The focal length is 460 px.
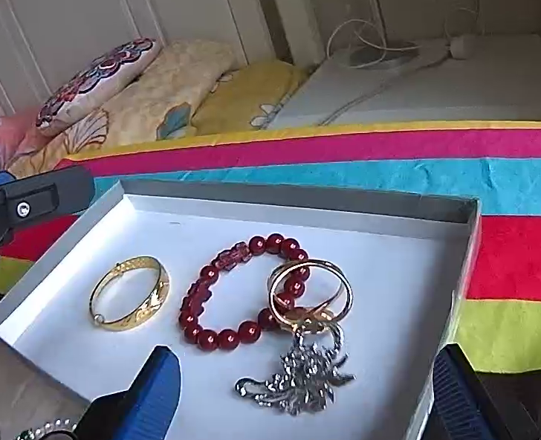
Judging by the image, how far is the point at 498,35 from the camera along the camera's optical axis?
2.888ft

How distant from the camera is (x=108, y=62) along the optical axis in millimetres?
1029

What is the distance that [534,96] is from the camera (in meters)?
0.64

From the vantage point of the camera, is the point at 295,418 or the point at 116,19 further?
the point at 116,19

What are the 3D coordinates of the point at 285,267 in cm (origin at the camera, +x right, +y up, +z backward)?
(0.9, -2.7, -25.9)

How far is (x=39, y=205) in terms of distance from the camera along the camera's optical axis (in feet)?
0.52

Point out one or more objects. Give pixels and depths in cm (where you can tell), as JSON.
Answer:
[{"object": "gold bangle", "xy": [154, 296]}, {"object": "red bracelet", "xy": [228, 339]}, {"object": "silver pendant", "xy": [299, 388], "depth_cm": 19.8}]

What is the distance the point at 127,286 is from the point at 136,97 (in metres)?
0.77

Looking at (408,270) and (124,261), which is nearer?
(408,270)

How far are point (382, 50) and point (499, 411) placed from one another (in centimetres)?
99.6

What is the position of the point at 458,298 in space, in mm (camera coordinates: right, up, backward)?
(79, -33, -180)

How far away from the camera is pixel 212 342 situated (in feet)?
0.78

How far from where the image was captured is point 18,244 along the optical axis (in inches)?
17.35

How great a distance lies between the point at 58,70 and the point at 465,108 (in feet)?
4.61

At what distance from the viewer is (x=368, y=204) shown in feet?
0.87

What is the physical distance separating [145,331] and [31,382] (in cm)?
9.6

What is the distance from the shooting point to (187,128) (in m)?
1.00

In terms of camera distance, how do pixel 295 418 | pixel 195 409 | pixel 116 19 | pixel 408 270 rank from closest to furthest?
1. pixel 295 418
2. pixel 195 409
3. pixel 408 270
4. pixel 116 19
